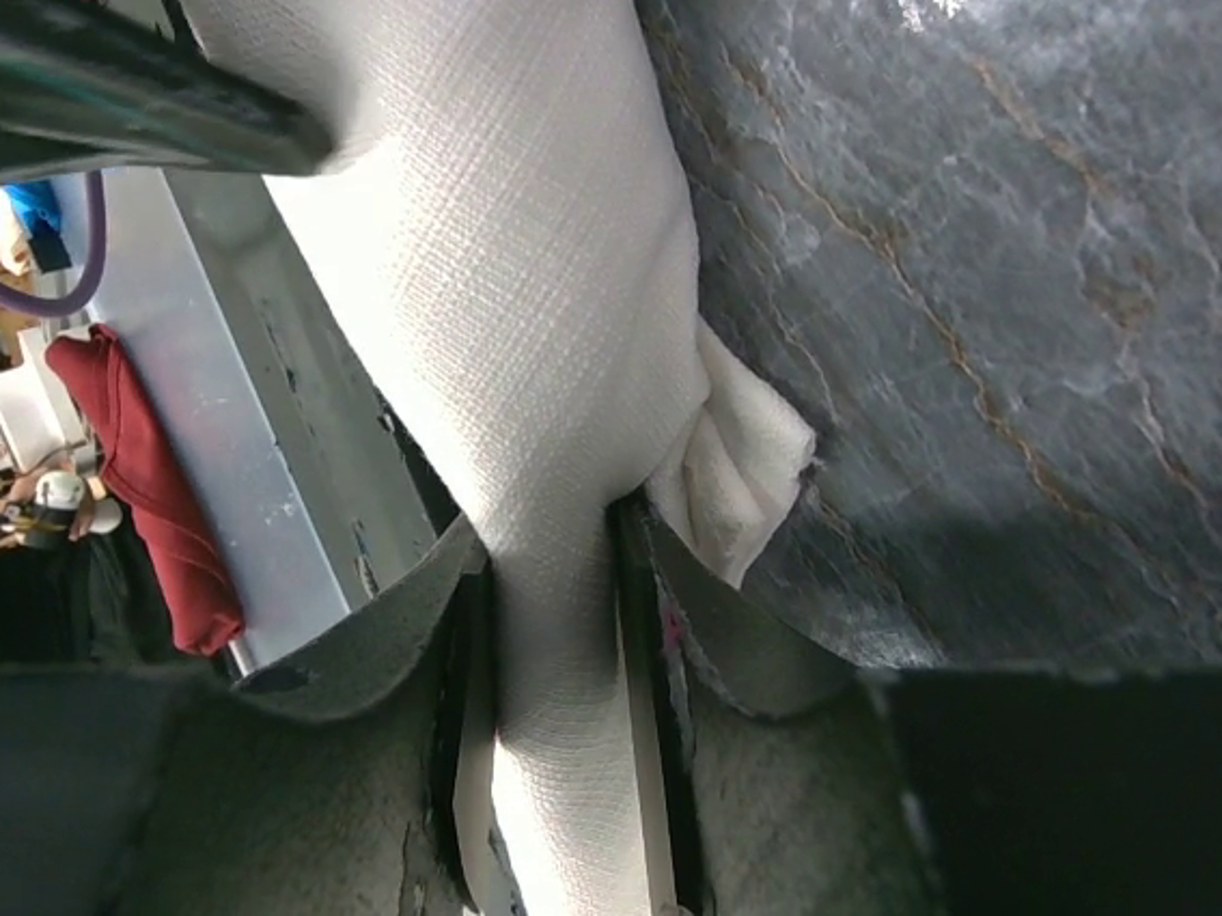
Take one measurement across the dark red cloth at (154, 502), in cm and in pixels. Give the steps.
True size: about 24.8 cm
Endpoints: (81, 340), (220, 647)
Size in pixels = sqrt((220 - 81)^2 + (647 - 340)^2) = 337 px
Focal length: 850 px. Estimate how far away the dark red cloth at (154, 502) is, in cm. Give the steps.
Depth = focal length * true size / size in pixels = 850 * 24.8 / 337 = 62.6 cm
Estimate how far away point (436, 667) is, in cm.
8.1
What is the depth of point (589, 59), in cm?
10.5
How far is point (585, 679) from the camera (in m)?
0.12
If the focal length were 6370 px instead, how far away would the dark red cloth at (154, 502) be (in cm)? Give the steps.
Depth = focal length * true size / size in pixels = 6370 * 24.8 / 337 = 468.8 cm
